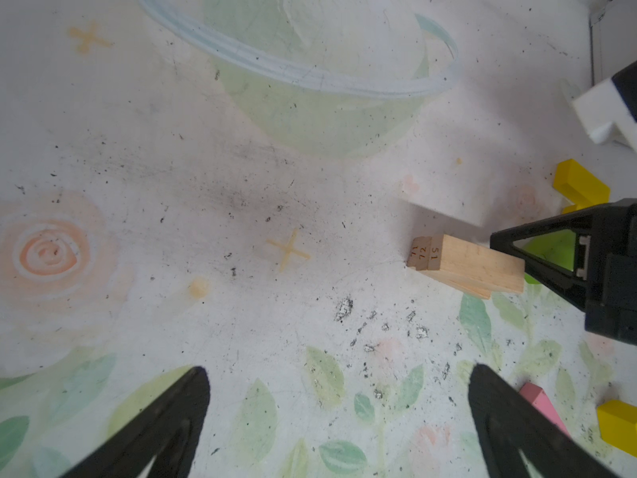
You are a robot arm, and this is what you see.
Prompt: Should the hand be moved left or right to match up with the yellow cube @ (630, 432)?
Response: right

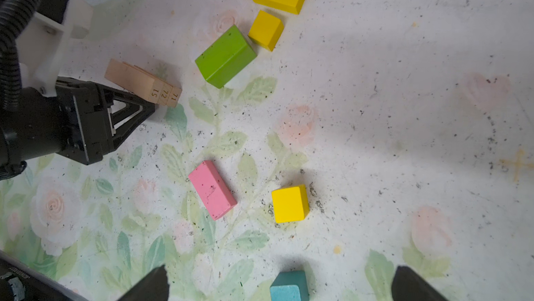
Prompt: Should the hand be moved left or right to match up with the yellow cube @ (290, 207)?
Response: right

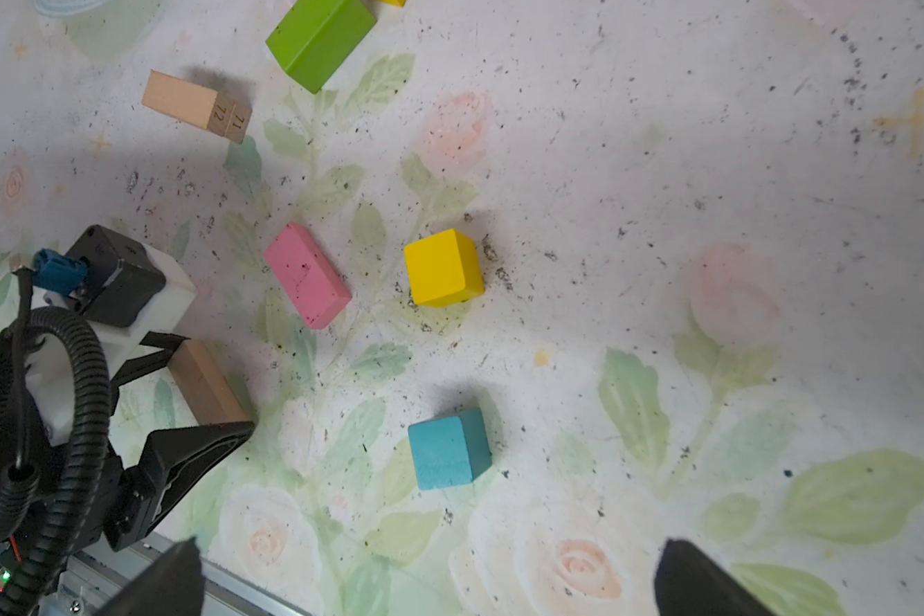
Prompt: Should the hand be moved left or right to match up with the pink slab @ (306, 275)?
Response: left

